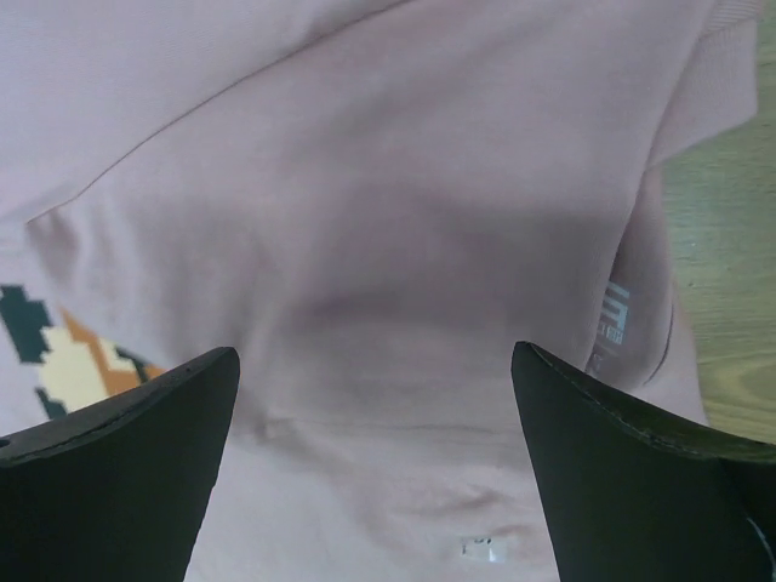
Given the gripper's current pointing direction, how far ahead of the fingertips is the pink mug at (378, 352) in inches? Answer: not in frame
